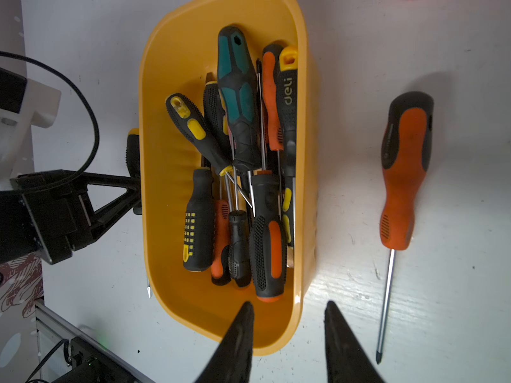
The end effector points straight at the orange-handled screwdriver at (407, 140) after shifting 77 mm right and 53 mm up.
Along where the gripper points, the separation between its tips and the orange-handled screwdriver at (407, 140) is 74 mm.
